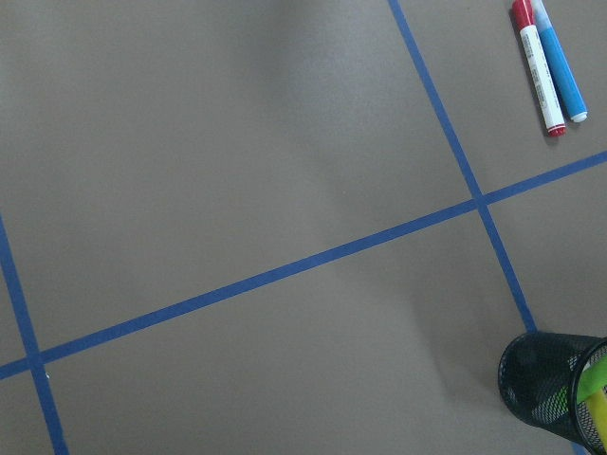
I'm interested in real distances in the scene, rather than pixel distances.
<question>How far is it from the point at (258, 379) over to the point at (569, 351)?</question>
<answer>24.1 centimetres</answer>
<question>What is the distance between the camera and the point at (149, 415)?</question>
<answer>35.1 centimetres</answer>
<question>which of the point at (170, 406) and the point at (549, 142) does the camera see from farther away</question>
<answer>the point at (549, 142)</answer>
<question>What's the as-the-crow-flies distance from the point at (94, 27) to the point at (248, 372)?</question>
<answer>33.4 centimetres</answer>
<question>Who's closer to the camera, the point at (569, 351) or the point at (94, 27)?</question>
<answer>the point at (569, 351)</answer>
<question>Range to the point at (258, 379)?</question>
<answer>36.4 centimetres</answer>
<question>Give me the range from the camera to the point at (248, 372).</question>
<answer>36.4 centimetres</answer>
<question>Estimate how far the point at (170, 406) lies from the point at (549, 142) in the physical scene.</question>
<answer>42.3 centimetres</answer>
